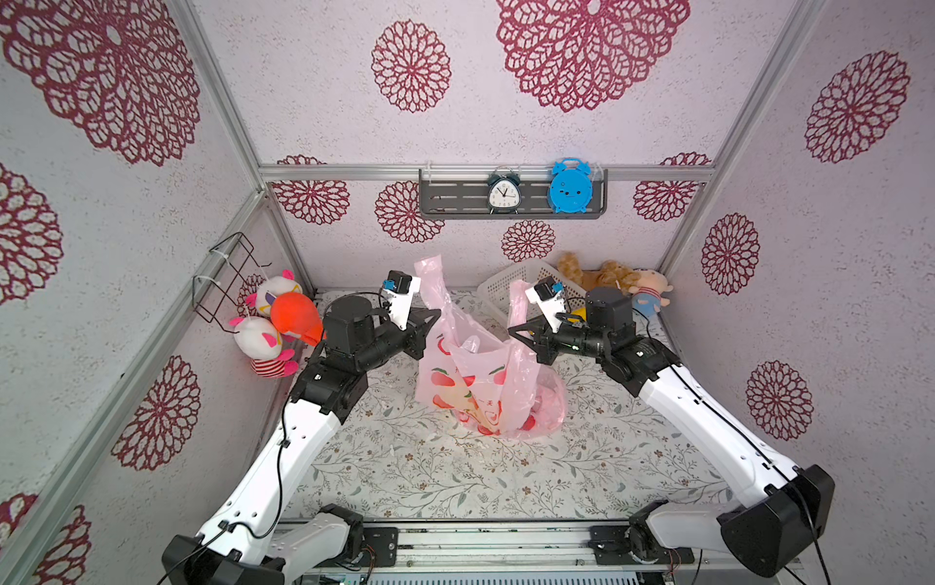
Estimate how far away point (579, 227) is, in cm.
110.8
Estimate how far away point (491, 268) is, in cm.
121.9
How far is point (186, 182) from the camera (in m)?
0.725
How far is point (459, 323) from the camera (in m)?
0.763
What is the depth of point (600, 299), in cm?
55.3
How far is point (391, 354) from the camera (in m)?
0.594
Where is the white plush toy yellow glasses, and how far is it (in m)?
(271, 287), 0.972 m
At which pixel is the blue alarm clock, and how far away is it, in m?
(570, 186), 0.915 m
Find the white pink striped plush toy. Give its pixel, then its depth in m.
(256, 338), 0.839 m
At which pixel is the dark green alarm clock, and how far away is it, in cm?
(504, 194), 91.8 cm
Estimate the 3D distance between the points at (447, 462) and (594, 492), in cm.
34.4
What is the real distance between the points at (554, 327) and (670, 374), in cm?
19.6
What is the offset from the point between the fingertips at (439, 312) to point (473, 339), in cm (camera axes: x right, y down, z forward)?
6.2, 5.0, -3.1
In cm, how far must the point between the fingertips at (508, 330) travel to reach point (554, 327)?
10.3
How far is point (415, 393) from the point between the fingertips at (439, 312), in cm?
22.1
